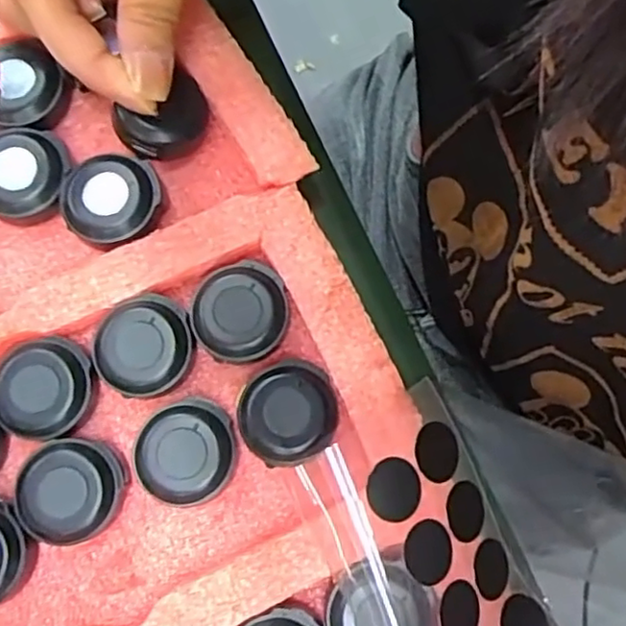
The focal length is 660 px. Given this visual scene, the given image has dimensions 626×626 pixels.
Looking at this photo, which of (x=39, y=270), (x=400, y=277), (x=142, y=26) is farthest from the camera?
(x=400, y=277)

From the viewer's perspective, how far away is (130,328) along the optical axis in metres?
0.196

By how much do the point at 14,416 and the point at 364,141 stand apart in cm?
27.7

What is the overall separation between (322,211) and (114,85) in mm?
79

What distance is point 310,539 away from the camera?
0.187 m

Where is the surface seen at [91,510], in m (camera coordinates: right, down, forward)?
(-0.062, 0.055, 0.185)

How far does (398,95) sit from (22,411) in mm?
295

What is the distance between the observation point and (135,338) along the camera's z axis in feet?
0.637

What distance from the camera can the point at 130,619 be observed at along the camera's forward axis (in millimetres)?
189

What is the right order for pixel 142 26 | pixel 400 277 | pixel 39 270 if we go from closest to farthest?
pixel 142 26, pixel 39 270, pixel 400 277

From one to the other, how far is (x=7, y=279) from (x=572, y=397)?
206mm

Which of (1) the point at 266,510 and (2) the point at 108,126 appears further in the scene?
(2) the point at 108,126

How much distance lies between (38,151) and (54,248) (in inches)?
1.20

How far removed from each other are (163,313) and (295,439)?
0.053m

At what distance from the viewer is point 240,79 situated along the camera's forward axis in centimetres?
21.3

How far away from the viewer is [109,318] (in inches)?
7.79

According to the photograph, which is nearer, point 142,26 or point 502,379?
point 142,26

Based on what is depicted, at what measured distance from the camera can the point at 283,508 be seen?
19.5 centimetres

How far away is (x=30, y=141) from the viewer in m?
0.207

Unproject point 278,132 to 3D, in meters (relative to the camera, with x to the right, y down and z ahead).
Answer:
(-0.011, -0.057, 0.209)

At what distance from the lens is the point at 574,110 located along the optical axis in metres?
0.161

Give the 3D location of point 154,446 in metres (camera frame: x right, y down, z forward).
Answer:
(-0.046, 0.039, 0.190)

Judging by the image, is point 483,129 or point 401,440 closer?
point 401,440
